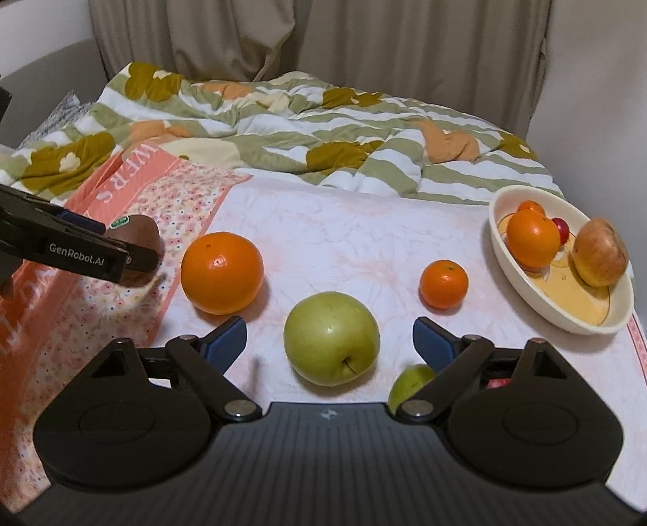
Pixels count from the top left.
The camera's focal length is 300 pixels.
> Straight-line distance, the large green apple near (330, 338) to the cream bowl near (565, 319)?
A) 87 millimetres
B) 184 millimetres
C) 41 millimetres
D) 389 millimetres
B)
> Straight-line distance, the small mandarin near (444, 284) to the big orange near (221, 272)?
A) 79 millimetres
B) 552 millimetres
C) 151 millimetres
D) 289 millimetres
C)
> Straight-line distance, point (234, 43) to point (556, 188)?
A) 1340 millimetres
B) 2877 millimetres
A)
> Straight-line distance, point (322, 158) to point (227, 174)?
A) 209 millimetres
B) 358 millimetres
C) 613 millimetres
B)
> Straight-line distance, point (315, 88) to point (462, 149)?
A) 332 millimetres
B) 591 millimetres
B)
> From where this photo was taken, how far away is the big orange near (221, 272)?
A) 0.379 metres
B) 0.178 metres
B)
